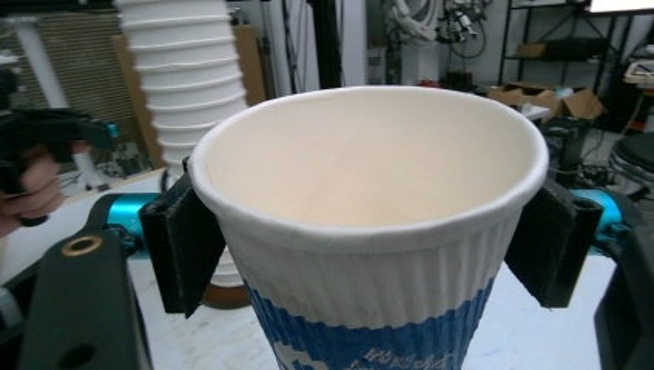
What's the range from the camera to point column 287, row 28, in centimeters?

135.5

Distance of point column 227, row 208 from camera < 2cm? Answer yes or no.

no

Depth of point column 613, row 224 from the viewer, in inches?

3.0

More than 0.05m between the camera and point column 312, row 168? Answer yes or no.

yes

